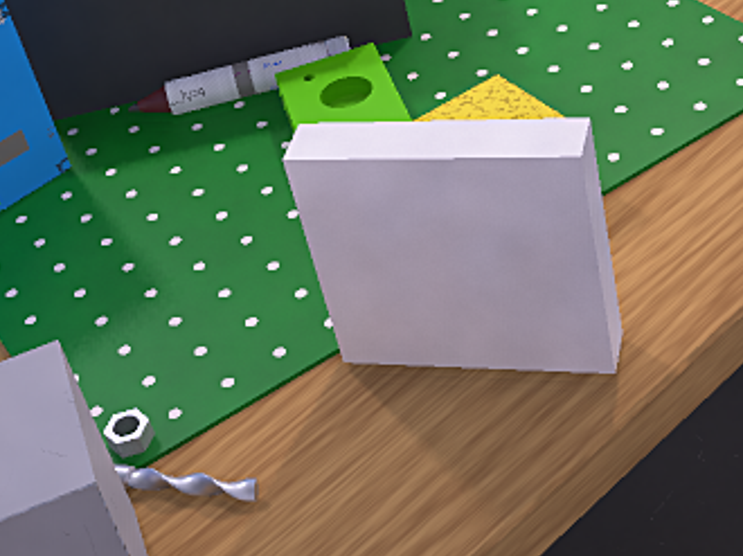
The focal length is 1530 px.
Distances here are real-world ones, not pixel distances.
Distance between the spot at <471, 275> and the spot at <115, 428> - 6.0 in
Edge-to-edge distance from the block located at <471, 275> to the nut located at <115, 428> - 3.1 in
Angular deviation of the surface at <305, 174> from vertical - 0°
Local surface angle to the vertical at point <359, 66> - 88°
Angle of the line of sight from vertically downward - 50°
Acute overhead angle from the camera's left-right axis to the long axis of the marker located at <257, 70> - 8°
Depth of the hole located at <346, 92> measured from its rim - 0.4 in
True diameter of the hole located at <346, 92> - 1.0 in
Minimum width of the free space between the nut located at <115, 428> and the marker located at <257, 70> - 8.2 in
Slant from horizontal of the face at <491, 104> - 0°
